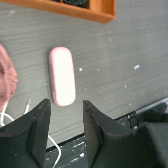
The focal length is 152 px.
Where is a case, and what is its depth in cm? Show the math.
Location: (62, 76)
Edges: (58, 46), (65, 105)
Span in the image = sqrt((65 - 58)**2 + (105 - 46)**2) = 59 px
Actual span ~ 15.9 cm
Distance = focal length * actual span / span in the image = 152 * 15.9 / 59 = 41.0 cm
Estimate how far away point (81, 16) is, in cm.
44.7
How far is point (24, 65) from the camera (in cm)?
39.8
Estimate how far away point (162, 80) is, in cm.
61.3
